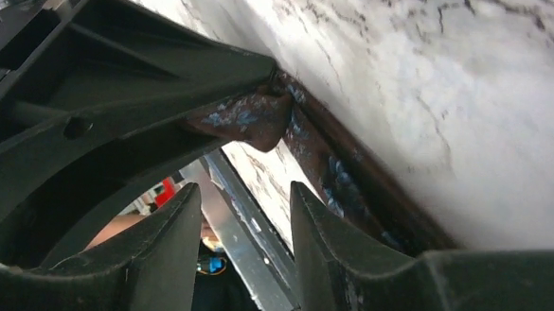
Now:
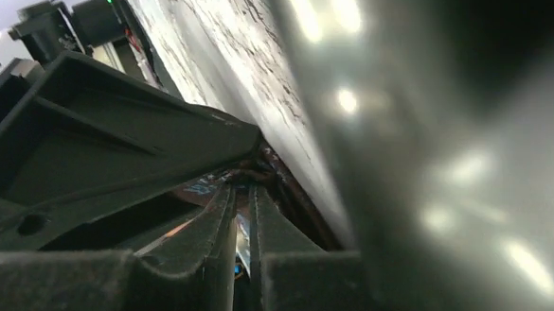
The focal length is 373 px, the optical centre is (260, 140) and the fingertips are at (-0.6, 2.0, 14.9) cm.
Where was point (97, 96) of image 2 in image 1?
[122, 30]
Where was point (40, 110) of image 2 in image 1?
[73, 35]
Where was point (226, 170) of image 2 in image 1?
[244, 95]
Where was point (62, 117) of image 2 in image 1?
[93, 44]
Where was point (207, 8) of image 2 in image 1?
out of view
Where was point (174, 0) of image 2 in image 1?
out of view
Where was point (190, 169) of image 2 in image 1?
[215, 87]
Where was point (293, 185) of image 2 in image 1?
[311, 100]
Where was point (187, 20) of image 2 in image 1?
out of view
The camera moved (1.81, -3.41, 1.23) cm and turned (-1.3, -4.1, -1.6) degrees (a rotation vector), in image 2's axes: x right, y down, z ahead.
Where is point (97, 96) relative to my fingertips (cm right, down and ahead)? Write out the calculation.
In image 1: (122, 30)
Lens distortion: small
Without the rotation = (122, 30) rotated by (1.3, 4.1, 1.6) degrees = (154, 20)
Disparity in y = 20 - 96 = -76 px
Pixels from centre = 20 - 140 = -120 px
Depth = (focal length * move down - pixels from centre * move ahead) / disparity = (373 * (-3.41) - (-120) * 1.23) / (-76) = (-1271.93 - (-147.6)) / (-76) = -1124.33 / (-76) = 14.8 cm
Right of the camera = (x - centre x) * depth / focal length = (97 - 260) * 14.8 / 373 = -6.5 cm
Down from the camera = (y - centre y) * depth / focal length = (96 - 140) * 14.8 / 373 = -1.7 cm
Offset = (right, down, depth) - fingertips = (-6.5, -1.7, 14.8) - (-0.6, 2.0, 14.9) = (-5.9, -3.7, -0.1) cm
Between the fingers? no
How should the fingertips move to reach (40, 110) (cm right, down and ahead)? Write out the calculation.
In image 1: (73, 35)
Lens distortion: small
Without the rotation = (73, 35) rotated by (1.3, 4.1, 1.6) degrees = (107, 25)
Disparity in y = 25 - 110 = -85 px
Pixels from centre = 25 - 140 = -115 px
Depth = (focal length * move down - pixels from centre * move ahead) / disparity = (373 * (-3.41) - (-115) * 1.23) / (-85) = (-1271.93 - (-141.45)) / (-85) = -1130.48 / (-85) = 13.3 cm
Right of the camera = (x - centre x) * depth / focal length = (40 - 260) * 13.3 / 373 = -7.8 cm
Down from the camera = (y - centre y) * depth / focal length = (110 - 140) * 13.3 / 373 = -1.1 cm
Offset = (right, down, depth) - fingertips = (-7.8, -1.1, 13.3) - (-0.6, 2.0, 14.9) = (-7.2, -3.1, -1.6) cm
Between the fingers? no
